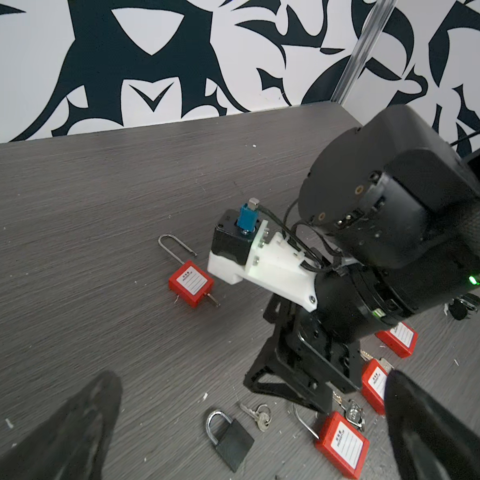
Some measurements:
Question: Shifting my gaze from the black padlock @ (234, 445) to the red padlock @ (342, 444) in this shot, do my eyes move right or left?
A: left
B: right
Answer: B

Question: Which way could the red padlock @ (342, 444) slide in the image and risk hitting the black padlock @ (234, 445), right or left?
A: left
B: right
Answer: A

